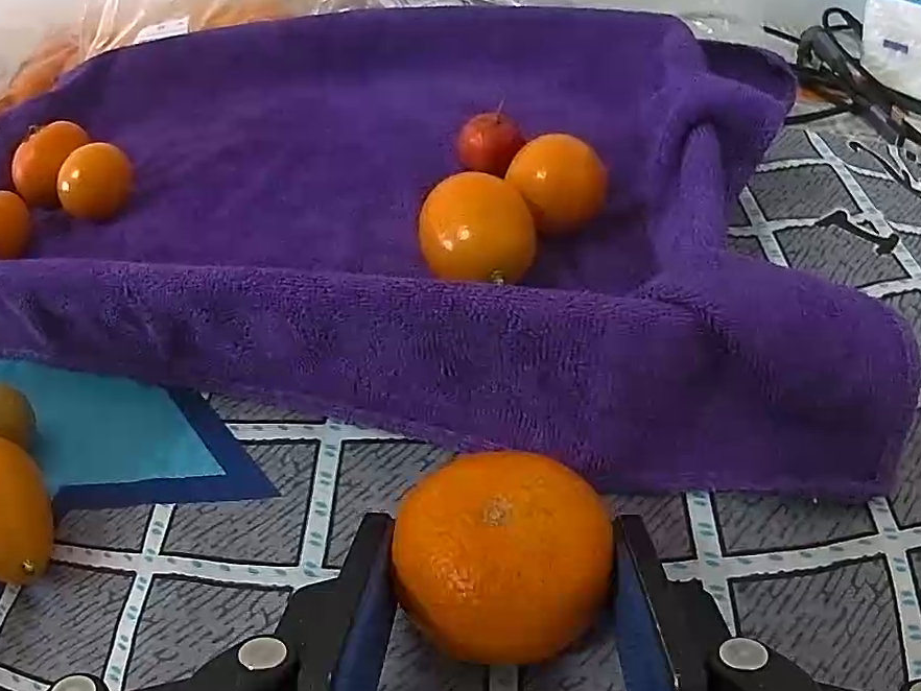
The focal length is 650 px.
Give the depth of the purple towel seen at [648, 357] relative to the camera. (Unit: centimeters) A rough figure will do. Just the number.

12

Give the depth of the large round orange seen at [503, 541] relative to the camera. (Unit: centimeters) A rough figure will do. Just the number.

10

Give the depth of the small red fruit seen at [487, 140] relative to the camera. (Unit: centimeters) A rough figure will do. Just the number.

21

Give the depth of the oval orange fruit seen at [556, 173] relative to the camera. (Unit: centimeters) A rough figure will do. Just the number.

18

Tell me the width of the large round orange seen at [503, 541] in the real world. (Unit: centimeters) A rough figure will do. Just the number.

4

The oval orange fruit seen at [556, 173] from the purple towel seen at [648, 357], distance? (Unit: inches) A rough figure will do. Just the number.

3

